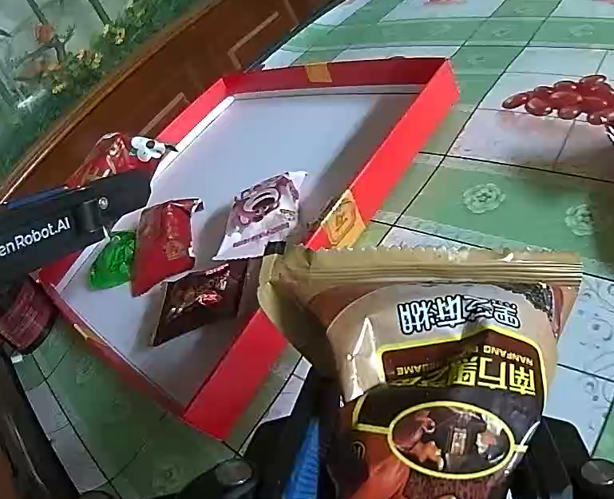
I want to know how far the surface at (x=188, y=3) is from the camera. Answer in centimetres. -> The depth is 119 cm.
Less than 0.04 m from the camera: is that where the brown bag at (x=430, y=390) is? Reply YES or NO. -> NO
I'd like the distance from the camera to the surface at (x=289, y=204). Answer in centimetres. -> Its depth is about 27 cm.
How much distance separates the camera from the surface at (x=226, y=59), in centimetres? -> Around 127 cm.
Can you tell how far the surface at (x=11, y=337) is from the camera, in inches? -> Roughly 14 in.
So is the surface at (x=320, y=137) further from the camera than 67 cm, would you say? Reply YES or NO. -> NO
